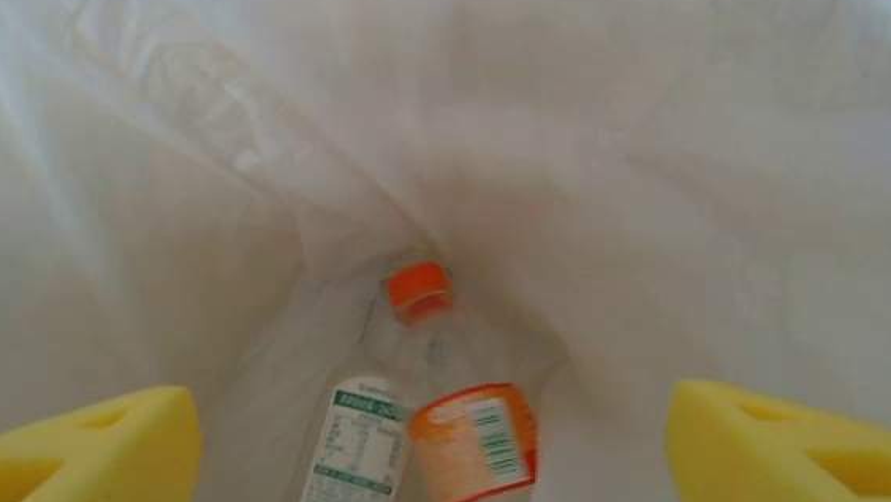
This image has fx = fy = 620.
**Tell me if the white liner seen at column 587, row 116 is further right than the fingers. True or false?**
true

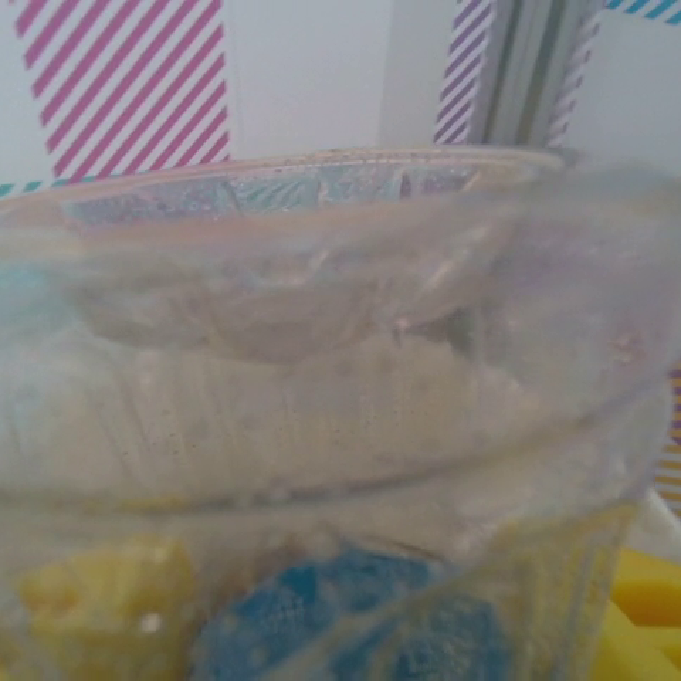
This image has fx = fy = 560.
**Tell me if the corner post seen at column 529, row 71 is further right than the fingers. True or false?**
true

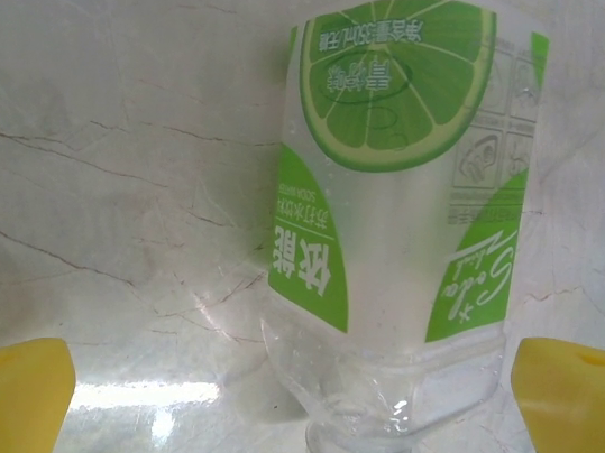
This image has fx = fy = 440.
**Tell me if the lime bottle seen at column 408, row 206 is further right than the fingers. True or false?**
true

